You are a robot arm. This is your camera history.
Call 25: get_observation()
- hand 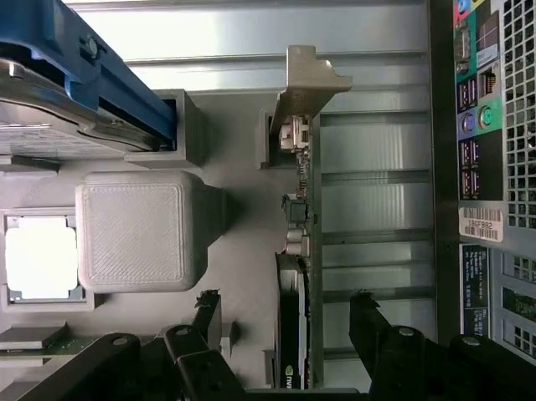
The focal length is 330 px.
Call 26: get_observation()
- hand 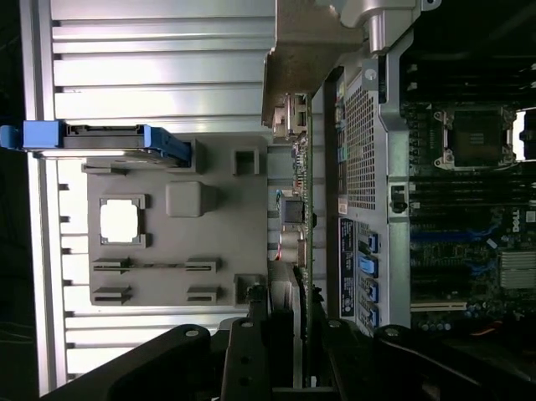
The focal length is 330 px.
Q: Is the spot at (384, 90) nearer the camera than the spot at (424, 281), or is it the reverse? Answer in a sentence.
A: The spot at (384, 90) sits closer.
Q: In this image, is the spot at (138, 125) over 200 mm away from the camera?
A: Yes.
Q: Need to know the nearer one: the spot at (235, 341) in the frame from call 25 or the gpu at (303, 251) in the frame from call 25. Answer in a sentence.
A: The nearer one is the gpu at (303, 251) in the frame from call 25.
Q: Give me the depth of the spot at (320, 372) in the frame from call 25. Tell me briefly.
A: Looks like 220 mm.
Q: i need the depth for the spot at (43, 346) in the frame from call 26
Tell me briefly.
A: Looks like 414 mm.
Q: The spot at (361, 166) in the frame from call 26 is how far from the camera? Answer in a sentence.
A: I'd estimate 297 mm.
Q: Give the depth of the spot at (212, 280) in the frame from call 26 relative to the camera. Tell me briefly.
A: 404 mm or so.
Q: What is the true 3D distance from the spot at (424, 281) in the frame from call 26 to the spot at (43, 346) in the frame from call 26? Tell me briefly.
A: ~482 mm
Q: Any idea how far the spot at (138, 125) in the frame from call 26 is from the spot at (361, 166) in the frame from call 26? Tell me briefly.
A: Looks like 192 mm.
